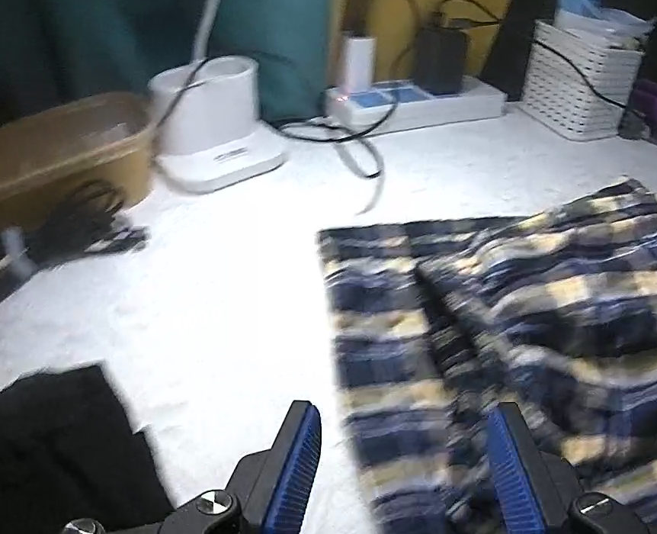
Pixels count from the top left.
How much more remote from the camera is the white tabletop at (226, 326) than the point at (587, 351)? 7.2 centimeters
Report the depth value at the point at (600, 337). 17.8 centimeters
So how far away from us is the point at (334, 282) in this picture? 25.6 centimeters
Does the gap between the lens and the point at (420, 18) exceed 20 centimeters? yes
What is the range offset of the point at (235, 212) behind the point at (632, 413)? 16.9 centimeters
